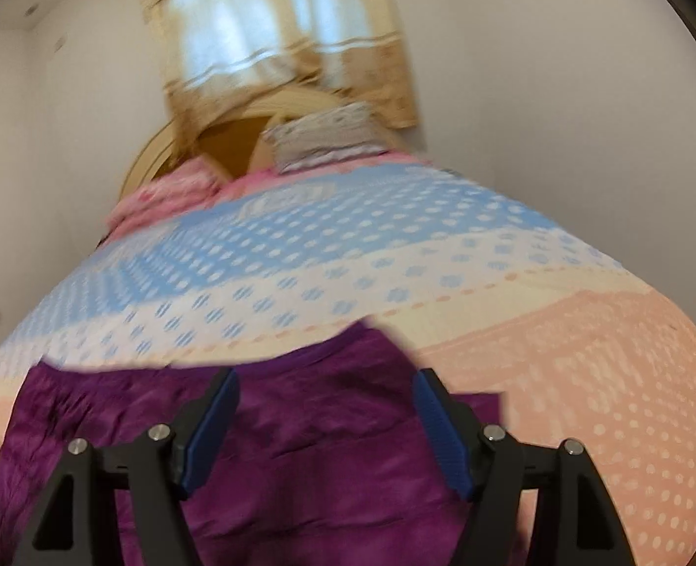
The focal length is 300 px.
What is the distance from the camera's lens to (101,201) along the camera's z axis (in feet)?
4.873

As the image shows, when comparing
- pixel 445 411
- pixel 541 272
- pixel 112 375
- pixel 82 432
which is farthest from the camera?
pixel 541 272

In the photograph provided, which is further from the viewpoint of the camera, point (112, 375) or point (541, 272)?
point (541, 272)

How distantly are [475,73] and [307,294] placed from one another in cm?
184.2

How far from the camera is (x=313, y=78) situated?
4.504 ft

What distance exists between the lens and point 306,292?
41.5cm

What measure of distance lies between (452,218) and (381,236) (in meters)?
0.147

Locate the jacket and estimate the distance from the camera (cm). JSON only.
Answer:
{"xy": [312, 430], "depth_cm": 19.1}

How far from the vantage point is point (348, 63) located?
4.546ft

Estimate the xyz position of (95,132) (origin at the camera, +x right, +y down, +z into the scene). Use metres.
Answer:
(-1.596, -1.010, 1.258)

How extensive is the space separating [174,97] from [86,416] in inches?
66.85

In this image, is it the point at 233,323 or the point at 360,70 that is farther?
the point at 360,70

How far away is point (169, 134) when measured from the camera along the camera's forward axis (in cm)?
137.5

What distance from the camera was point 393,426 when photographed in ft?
0.611

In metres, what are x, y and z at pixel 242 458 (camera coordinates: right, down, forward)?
(-0.072, 0.122, 0.175)

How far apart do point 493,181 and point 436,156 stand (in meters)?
0.442

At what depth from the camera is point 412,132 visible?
1.600 m

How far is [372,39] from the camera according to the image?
4.234 feet
